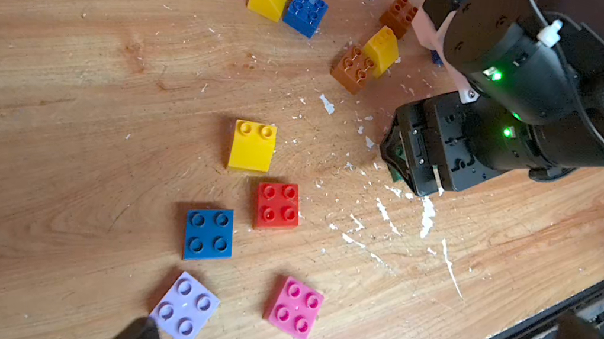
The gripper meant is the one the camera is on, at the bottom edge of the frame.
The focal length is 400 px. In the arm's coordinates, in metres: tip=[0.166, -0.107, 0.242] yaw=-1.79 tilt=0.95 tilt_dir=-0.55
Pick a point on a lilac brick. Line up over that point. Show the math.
Lilac brick: at (186, 309)
Spot straight below the gripper: (222, 306)
Error right in the picture: about -0.025 m
Error up in the picture: about -0.001 m
Picture right, in the arm's axes = (cos(yaw), sin(yaw)) = (cos(-1.79), sin(-1.79)) = (-0.217, -0.976)
Picture up, in the arm's axes = (-sin(yaw), cos(yaw)) = (0.976, -0.217)
Move = error right * picture right + error up * picture up = -0.025 * (-0.217, -0.976) + (-0.001) * (0.976, -0.217) = (0.004, 0.025) m
New position = tip + move = (0.166, -0.107) + (0.004, 0.025) = (0.170, -0.082) m
Length of the move = sqrt(0.004^2 + 0.025^2) = 0.025 m
Lined up to begin with (within 0.02 m)? 0.025 >= 0.02, so no
